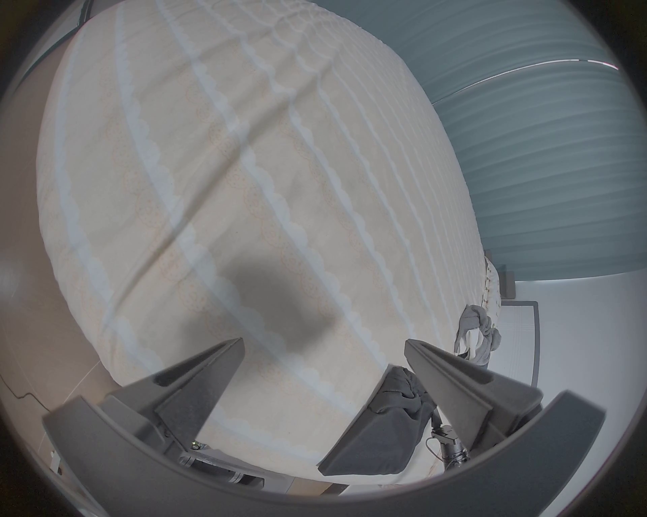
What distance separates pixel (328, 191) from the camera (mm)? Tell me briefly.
Maybe 180 mm.
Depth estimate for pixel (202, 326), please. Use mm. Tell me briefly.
Depth: 103 mm.
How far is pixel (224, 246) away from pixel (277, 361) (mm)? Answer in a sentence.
It's about 104 mm.
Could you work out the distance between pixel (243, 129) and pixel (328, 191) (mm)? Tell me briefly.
~104 mm
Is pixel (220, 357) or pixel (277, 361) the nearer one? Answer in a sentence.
The closer one is pixel (220, 357).
